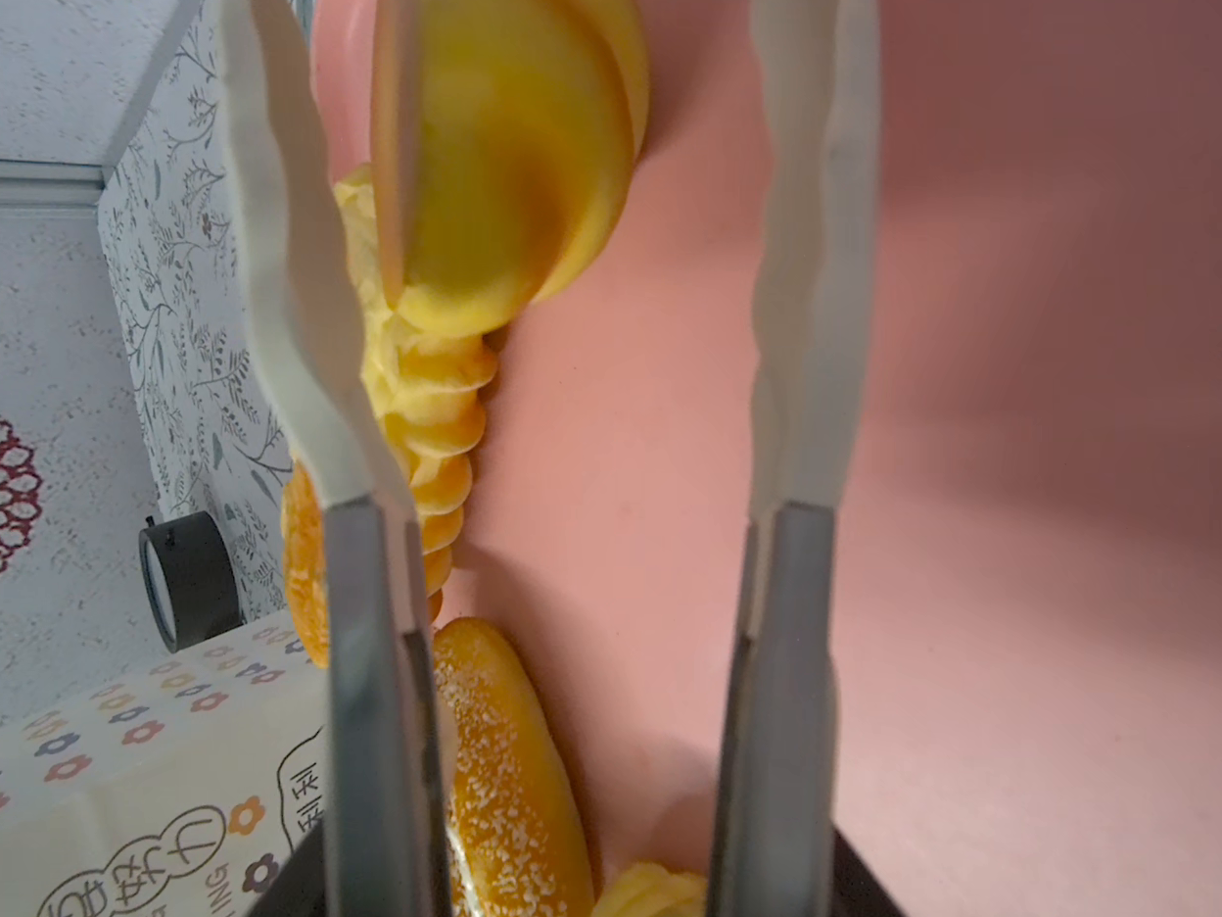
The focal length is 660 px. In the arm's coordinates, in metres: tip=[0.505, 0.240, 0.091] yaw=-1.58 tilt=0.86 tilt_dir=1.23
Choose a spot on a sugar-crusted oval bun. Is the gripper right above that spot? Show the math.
Sugar-crusted oval bun: pixel (514, 828)
Going straight down, the gripper lands at: (794, 628)
Error right in the image ≈ -0.060 m
Error up in the image ≈ -0.070 m
Image right, in the arm's axes = (cos(yaw), sin(yaw)) = (cos(-1.58), sin(-1.58)) = (-0.009, -1.000)
Image up, in the arm's axes = (-sin(yaw), cos(yaw)) = (1.000, -0.009)
Move = error right × image right + error up × image up = -0.060 × (-0.009, -1.000) + (-0.070) × (1.000, -0.009) = (-0.069, 0.061) m
New position = tip + move = (0.505, 0.240) + (-0.069, 0.061) = (0.436, 0.301) m
Length of the move = √((-0.069)² + 0.061²) = 0.092 m
Lined up (within 0.02 m)? 0.092 ≥ 0.02, so no
